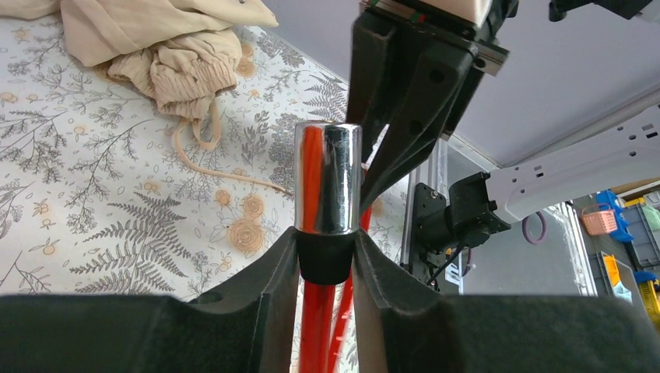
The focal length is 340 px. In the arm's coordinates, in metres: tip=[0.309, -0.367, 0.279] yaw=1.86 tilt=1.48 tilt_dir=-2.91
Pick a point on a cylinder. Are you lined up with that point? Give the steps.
Cylinder: pixel (328, 140)
Going straight down, the gripper lands at: (201, 332)
Error right in the picture: about -0.025 m (measured parallel to the ground, though from here the point appears right of the landing spot)
Error up in the picture: about 0.006 m
Picture right, in the arm's axes = (cos(yaw), sin(yaw)) = (cos(1.86), sin(1.86)) = (-0.285, 0.958)
Picture up, in the arm's axes = (-sin(yaw), cos(yaw)) = (-0.958, -0.285)
Move = error right * picture right + error up * picture up = -0.025 * (-0.285, 0.958) + 0.006 * (-0.958, -0.285) = (0.001, -0.026) m
Target = tip + move = (0.309, -0.367) + (0.001, -0.026) = (0.310, -0.393) m
Length of the move = sqrt(0.001^2 + (-0.026)^2) = 0.026 m
Lined up (within 0.02 m)? 0.026 >= 0.02, so no
